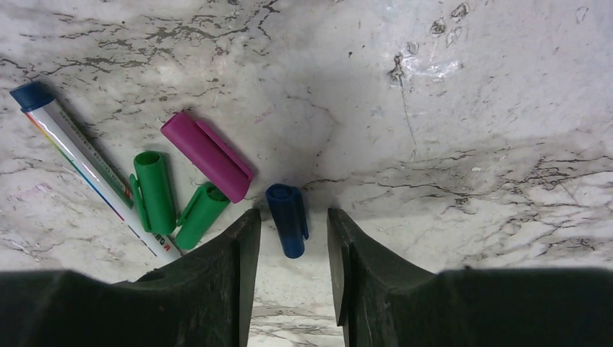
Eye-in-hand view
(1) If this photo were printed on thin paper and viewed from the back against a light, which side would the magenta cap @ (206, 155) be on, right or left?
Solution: Right.
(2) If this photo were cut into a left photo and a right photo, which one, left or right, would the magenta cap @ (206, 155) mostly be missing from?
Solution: Right.
